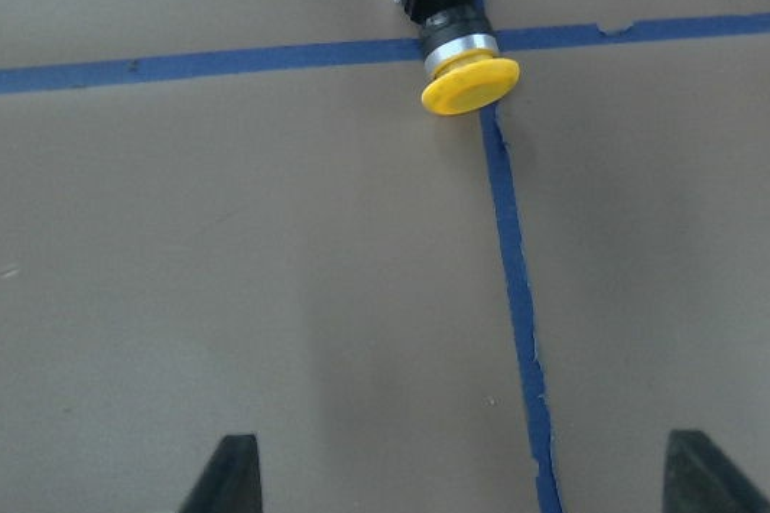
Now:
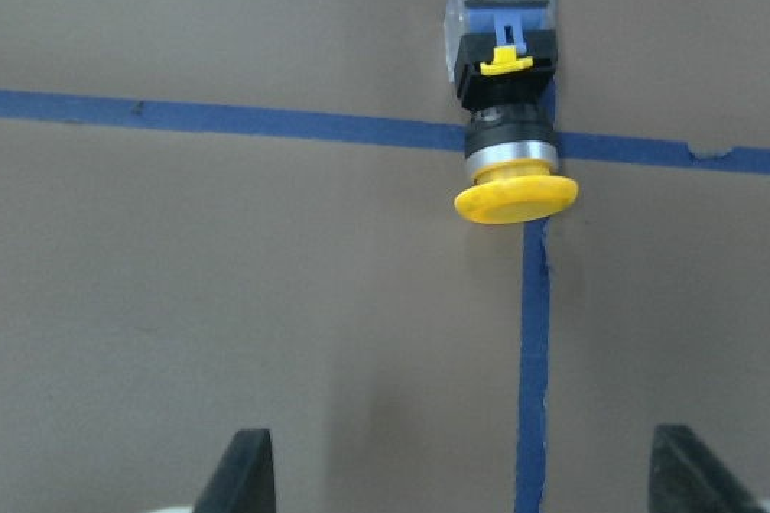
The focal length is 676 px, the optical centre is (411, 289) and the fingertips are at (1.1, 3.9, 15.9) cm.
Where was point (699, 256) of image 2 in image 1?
[624, 116]
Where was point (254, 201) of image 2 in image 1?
[250, 131]
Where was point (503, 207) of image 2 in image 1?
[463, 92]
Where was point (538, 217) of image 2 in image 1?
[490, 101]
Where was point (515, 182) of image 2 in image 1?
[469, 68]
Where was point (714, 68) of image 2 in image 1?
out of view
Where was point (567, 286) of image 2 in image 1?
[523, 156]
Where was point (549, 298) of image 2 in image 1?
[510, 168]
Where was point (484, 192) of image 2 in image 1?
[446, 81]
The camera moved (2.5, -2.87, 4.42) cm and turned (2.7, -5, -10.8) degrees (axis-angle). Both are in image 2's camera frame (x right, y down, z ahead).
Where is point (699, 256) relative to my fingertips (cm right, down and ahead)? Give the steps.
Same point in image 1: (624, 116)
Lens distortion: small
Corrected for the turn = (624, 116) rotated by (-2.7, 5, 10.8) degrees = (715, 194)
Disparity in y = 194 - 256 = -62 px
Pixels from centre = 194 - 289 = -95 px
Depth = (focal length × move down - pixels from centre × move ahead) / disparity = (676 × (-2.87) - (-95) × 4.42) / (-62) = (-1940.12 - (-419.9)) / (-62) = -1520.22 / (-62) = 24.5 cm
Right of the camera = (x - centre x) × depth / focal length = (699 - 411) × 24.5 / 676 = 10.4 cm
Down from the camera = (y - centre y) × depth / focal length = (256 - 289) × 24.5 / 676 = -1.2 cm
From the fingertips = (right, down, depth) - fingertips = (10.4, -1.2, 24.5) - (1.1, 3.9, 15.9) = (9.3, -5.1, 8.6) cm
Is that point where the fingertips would close? no
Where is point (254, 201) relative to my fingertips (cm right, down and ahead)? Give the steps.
Same point in image 1: (250, 131)
Lens distortion: small
Corrected for the turn = (250, 131) rotated by (-2.7, 5, 10.8) degrees = (341, 145)
Disparity in x = 341 - 254 = 87 px
Pixels from centre = 341 - 411 = -70 px
Depth = (focal length × move right - pixels from centre × move ahead) / disparity = (676 × 2.5 - (-70) × 4.42) / 87 = (1690 - (-309.4)) / 87 = 1999.4 / 87 = 23.0 cm
Right of the camera = (x - centre x) × depth / focal length = (254 - 411) × 23.0 / 676 = -5.3 cm
Down from the camera = (y - centre y) × depth / focal length = (201 - 289) × 23.0 / 676 = -3.0 cm
From the fingertips = (right, down, depth) - fingertips = (-5.3, -3.0, 23.0) - (1.1, 3.9, 15.9) = (-6.4, -6.9, 7.1) cm
Is that point where the fingertips would close? no
